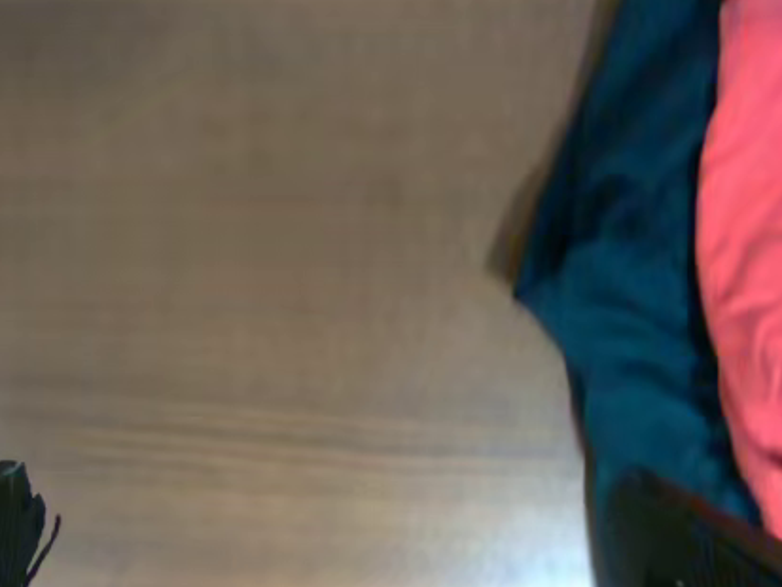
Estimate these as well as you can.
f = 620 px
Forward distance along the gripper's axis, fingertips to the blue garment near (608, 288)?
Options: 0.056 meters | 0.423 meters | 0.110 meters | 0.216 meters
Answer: 0.216 meters
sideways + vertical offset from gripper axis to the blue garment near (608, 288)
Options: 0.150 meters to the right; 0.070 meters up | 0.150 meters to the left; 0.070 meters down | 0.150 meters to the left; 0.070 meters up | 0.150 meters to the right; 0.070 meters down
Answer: 0.150 meters to the right; 0.070 meters down
